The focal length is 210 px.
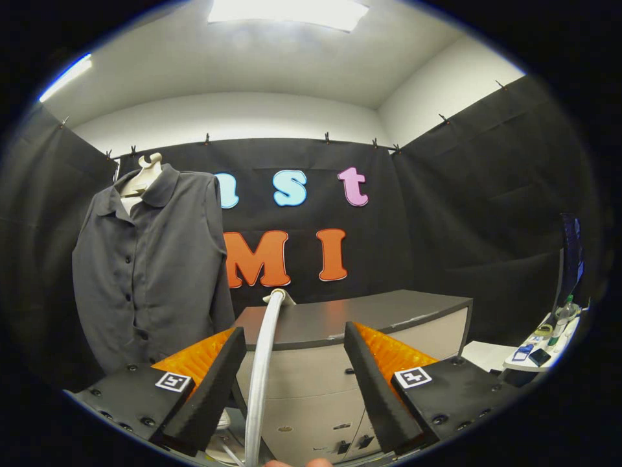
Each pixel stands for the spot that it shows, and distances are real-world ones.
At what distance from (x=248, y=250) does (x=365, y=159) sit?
103.7 cm

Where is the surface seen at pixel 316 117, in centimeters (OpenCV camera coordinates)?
(8.7, -147.8, 202.3)

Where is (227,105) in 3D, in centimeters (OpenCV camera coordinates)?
(-86.4, -160.8, 176.4)

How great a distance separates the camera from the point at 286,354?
308mm

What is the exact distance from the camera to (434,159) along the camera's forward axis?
44.53 inches

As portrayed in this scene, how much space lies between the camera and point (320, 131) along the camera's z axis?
77.94 inches

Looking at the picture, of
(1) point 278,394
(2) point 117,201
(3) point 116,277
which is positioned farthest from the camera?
(2) point 117,201

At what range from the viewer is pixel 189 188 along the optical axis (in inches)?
17.45

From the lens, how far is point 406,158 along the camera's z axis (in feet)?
4.574

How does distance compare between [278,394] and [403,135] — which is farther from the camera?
[403,135]

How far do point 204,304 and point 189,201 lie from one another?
27.0cm

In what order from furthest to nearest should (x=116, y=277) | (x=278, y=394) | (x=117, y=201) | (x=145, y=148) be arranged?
(x=145, y=148) > (x=117, y=201) > (x=116, y=277) > (x=278, y=394)

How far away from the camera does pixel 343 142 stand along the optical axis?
1381 millimetres

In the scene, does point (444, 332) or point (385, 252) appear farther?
point (385, 252)

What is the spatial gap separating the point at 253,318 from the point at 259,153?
1113 mm

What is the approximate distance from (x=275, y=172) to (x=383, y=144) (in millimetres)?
931

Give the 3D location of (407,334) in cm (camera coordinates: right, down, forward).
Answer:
(20.4, 23.4, 36.0)

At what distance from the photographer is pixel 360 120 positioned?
2.194 metres

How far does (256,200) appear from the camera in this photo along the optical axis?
112.9 cm

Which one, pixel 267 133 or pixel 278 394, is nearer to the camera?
pixel 278 394

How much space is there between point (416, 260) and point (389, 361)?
1.396 meters

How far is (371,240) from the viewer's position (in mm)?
1246

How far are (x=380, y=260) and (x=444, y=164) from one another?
81.0cm
